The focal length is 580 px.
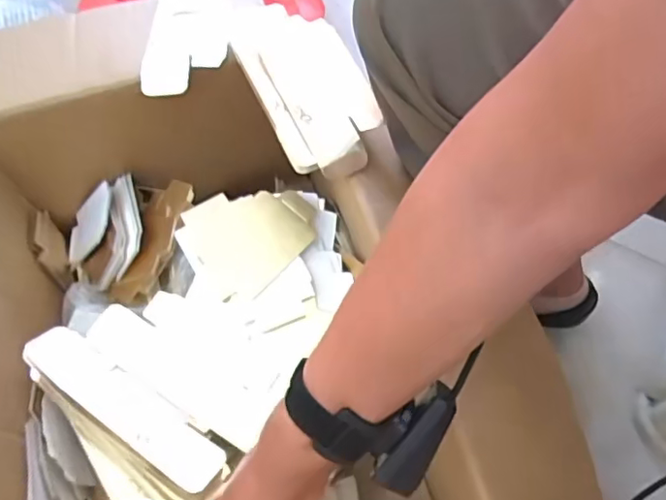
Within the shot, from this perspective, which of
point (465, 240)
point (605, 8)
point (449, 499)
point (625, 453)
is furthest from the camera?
point (625, 453)

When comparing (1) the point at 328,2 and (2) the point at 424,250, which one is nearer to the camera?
(2) the point at 424,250

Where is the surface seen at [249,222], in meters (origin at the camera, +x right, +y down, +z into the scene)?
(-0.084, -0.029, 0.592)

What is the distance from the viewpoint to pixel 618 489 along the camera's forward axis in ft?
2.095

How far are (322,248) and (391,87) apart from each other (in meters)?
0.231

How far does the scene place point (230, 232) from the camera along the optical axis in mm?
588

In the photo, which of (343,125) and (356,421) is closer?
(356,421)

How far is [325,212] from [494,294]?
331 millimetres

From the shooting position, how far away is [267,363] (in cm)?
54.8

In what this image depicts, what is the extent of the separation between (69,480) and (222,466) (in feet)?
0.434

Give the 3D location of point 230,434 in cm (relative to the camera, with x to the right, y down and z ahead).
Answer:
(-9.0, 16.1, 53.2)

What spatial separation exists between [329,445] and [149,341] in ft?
0.872

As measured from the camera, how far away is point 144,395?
0.531m

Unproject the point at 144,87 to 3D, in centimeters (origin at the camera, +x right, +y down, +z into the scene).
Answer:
(-17.8, -15.5, 55.1)

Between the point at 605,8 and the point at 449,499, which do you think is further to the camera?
the point at 449,499

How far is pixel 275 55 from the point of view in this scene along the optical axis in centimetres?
54.8

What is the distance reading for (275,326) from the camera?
555mm

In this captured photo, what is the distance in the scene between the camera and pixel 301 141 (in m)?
0.509

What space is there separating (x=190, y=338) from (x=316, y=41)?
304mm

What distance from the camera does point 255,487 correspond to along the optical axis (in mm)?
368

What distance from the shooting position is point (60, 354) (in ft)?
1.766

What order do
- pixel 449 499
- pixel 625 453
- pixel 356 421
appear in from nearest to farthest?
pixel 356 421
pixel 449 499
pixel 625 453

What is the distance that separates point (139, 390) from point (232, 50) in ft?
1.093
